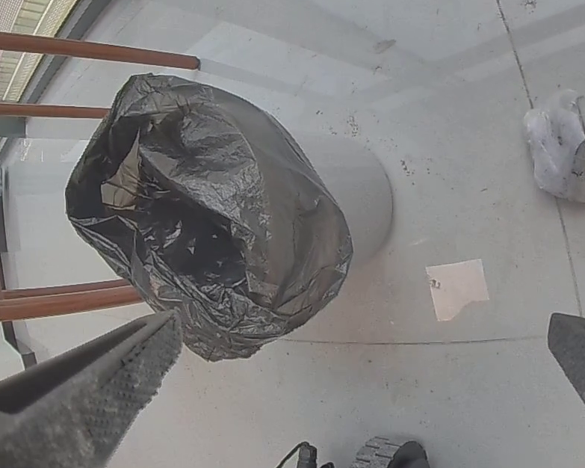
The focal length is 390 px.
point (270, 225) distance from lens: 29.8cm
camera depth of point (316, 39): 53.1cm
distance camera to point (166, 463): 114.8cm
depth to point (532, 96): 35.0cm
